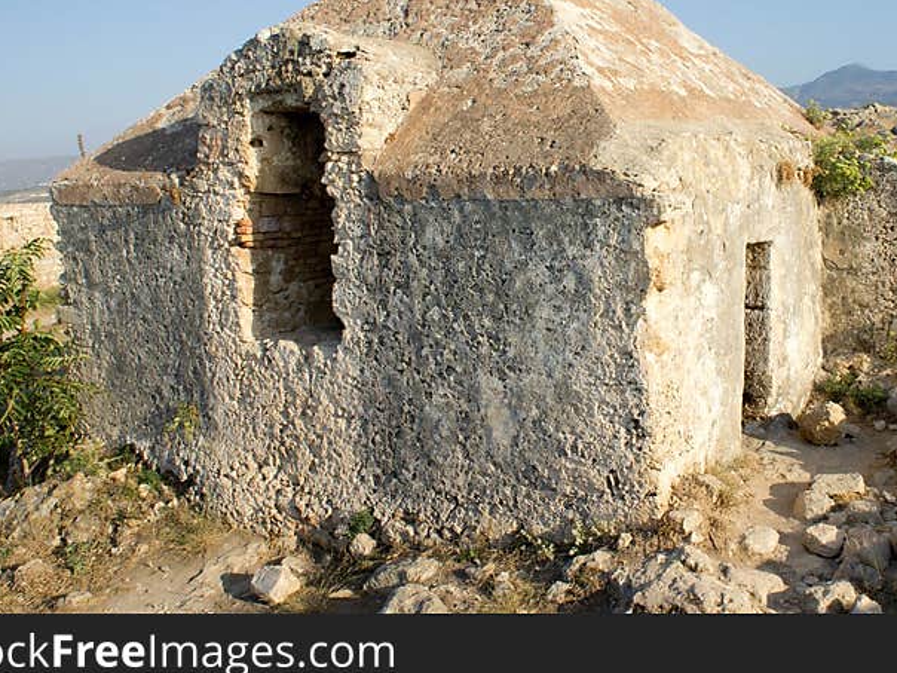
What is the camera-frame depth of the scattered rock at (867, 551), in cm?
521.5
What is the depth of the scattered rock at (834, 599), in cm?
466.0
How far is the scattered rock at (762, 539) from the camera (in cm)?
545.3
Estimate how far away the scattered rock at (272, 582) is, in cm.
565.6
